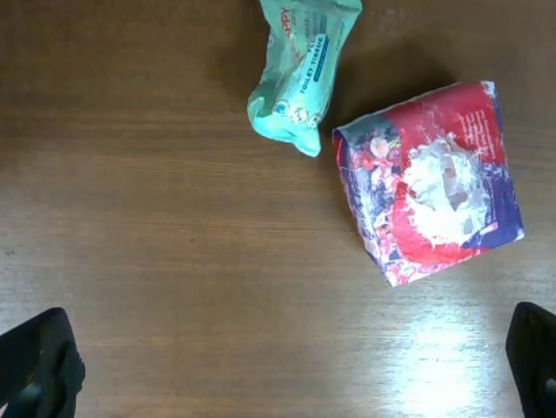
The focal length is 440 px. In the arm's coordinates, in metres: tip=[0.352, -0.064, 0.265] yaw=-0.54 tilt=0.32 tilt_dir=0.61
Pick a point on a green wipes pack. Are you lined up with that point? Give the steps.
Green wipes pack: pixel (309, 15)
Going straight down, the gripper lands at: (248, 162)
Gap right in the picture ~ 0.043 m
Gap up in the picture ~ 0.111 m
Picture right, in the arm's axes = (cos(yaw), sin(yaw)) = (cos(-0.54), sin(-0.54)) = (0.858, -0.514)
Picture up, in the arm's axes = (-sin(yaw), cos(yaw)) = (0.514, 0.858)
Move = gap right * picture right + gap up * picture up = 0.043 * (0.858, -0.514) + 0.111 * (0.514, 0.858) = (0.094, 0.073) m
Goal = tip + move = (0.352, -0.064) + (0.094, 0.073) = (0.446, 0.009) m
Distance to move = sqrt(0.094**2 + 0.073**2) = 0.119 m
Lined up (within 0.02 m)? 0.119 >= 0.02, so no
